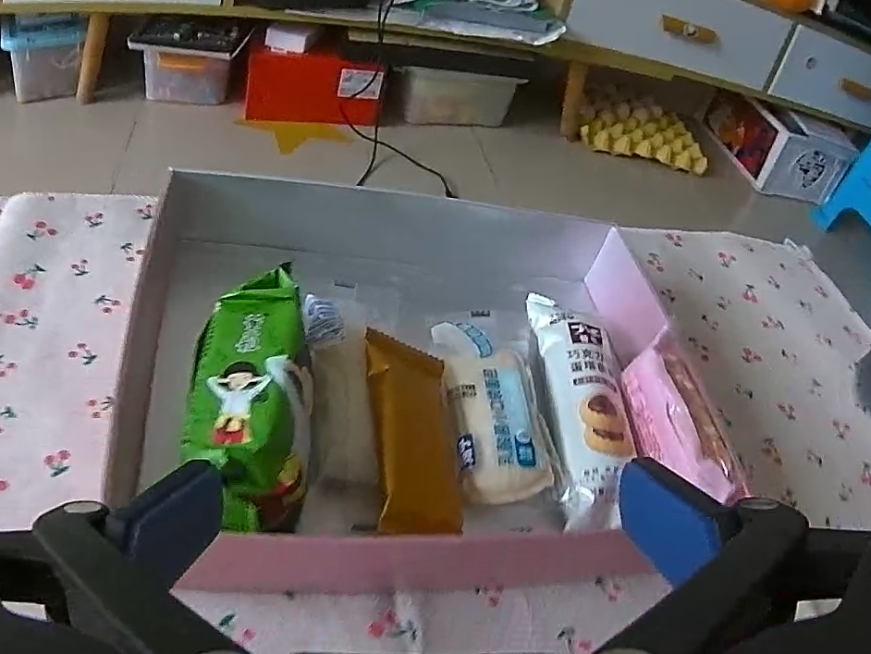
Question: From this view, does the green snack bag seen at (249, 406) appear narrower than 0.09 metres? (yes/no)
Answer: yes

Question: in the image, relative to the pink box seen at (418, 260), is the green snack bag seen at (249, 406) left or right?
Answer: left

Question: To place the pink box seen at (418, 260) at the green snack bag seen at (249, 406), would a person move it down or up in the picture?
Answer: down

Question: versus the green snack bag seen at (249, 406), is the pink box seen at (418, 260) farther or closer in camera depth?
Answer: farther

